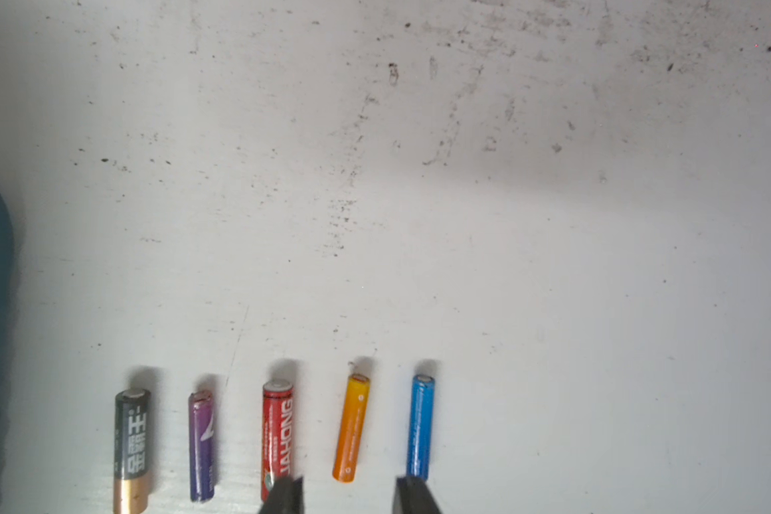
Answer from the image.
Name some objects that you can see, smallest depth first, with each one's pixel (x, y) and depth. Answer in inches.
- red battery: [277, 417]; 7.5 in
- purple battery: [200, 402]; 7.6 in
- orange battery: [358, 390]; 7.7 in
- blue battery: [420, 435]; 7.8 in

